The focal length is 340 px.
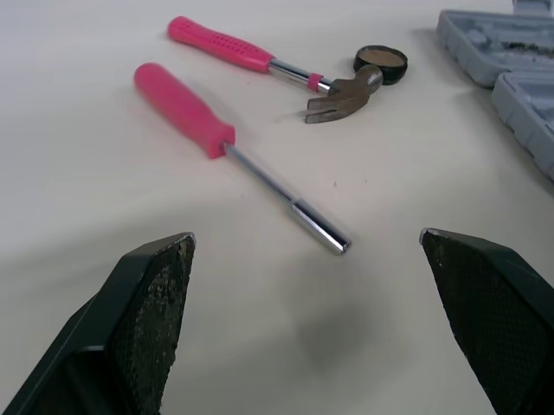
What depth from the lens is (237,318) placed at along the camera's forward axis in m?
0.117

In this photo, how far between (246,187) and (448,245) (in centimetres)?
9.5

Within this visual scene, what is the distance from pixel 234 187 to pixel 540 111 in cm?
20.0

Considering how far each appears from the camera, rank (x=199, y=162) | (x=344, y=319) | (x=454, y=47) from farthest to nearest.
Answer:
(x=454, y=47) > (x=199, y=162) > (x=344, y=319)

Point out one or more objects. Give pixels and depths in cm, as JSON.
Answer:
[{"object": "pink-handled screwdriver", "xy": [186, 110], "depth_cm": 17.5}, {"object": "black tape roll", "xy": [381, 60], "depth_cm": 24.0}]

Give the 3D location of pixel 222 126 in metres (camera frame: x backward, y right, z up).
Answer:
(-0.168, -0.029, 0.040)

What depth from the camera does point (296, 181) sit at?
0.166 meters

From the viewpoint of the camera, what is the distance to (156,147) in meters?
0.170

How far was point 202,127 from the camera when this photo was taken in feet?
0.555

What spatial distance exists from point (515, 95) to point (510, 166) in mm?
54

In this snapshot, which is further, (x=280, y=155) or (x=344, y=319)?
(x=280, y=155)

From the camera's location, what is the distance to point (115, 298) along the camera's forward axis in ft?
0.203

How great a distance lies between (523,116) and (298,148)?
0.464ft

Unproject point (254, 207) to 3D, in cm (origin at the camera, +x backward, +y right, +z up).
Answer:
(-15.3, -1.2, 0.0)

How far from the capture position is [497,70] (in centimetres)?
23.9

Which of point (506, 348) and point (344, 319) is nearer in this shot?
point (506, 348)

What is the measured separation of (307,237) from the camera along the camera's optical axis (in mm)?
145

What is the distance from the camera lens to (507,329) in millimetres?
66
